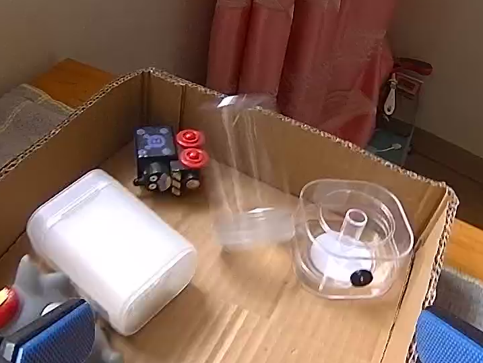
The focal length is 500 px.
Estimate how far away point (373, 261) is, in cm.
30.7
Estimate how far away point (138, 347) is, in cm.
26.8
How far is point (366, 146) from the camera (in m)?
1.093
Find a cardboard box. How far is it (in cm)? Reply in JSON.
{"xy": [275, 362], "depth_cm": 27.8}
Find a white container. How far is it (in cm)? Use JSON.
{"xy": [118, 252], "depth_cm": 26.2}
